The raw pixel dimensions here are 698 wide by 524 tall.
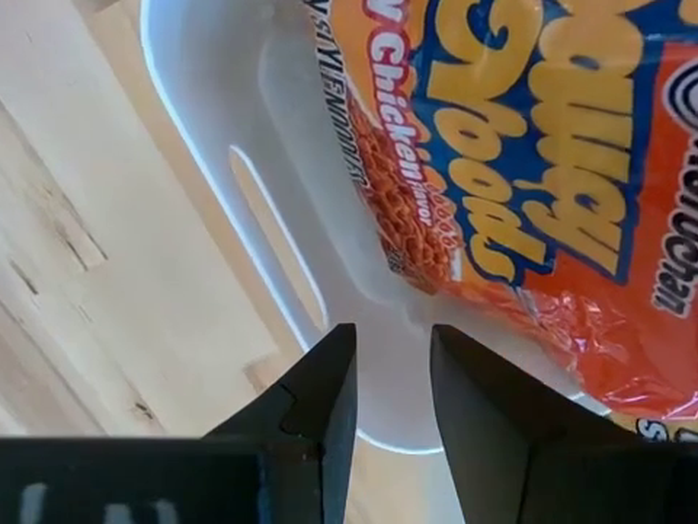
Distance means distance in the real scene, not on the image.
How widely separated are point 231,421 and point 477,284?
89 millimetres

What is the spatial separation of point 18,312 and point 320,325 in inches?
5.22

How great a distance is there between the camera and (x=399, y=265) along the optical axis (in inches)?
6.40

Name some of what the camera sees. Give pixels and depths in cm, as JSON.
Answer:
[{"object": "red packet", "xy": [535, 189], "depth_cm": 9.5}]

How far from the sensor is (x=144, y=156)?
0.183 metres

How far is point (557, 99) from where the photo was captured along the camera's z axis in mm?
78

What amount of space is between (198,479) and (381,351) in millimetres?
183

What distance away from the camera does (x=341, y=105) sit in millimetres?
125

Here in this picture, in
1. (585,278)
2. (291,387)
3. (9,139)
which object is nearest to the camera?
(291,387)

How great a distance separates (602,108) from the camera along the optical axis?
0.240ft

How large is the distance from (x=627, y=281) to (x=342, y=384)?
6.2 cm

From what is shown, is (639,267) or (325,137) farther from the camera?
(325,137)

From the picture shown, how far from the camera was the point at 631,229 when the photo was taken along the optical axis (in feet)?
0.276

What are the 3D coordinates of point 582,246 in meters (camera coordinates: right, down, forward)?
(0.048, -0.003, 0.096)

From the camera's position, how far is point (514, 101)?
0.084 metres

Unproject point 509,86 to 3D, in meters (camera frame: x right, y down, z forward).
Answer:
(0.028, -0.031, 0.083)

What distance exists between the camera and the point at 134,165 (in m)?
0.184

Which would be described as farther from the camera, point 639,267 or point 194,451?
point 639,267
